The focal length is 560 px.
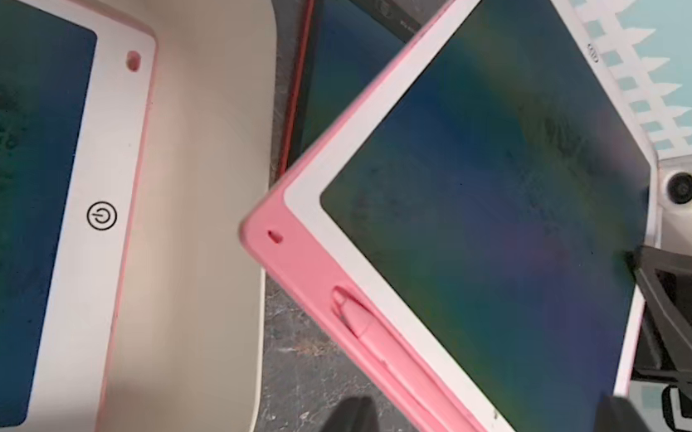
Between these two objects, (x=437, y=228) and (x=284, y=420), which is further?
(x=284, y=420)

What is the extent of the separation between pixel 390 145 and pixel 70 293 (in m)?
0.177

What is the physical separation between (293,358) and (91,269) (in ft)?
0.459

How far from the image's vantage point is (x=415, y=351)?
6.92 inches

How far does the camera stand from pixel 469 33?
23.2 cm

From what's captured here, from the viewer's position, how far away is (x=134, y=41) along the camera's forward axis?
31.8 centimetres

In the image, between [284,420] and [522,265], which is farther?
[284,420]

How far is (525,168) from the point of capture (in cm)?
24.0

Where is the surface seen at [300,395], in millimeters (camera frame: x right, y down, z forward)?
(-25, 110, 388)

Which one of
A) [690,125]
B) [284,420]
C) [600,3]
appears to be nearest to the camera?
[284,420]

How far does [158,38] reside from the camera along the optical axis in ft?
1.059

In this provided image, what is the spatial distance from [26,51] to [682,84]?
660 mm

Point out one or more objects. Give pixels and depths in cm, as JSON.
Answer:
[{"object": "cream storage box", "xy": [201, 296], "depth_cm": 29.7}, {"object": "lifted tablet", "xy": [479, 208], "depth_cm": 21.2}]

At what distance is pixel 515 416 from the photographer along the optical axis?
7.87 inches

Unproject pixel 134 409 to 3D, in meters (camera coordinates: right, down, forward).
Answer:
(-0.096, 0.086, 0.301)

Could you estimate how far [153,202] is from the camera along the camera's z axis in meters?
0.318

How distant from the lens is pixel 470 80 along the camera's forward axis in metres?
0.226

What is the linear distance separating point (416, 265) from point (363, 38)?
0.316 m
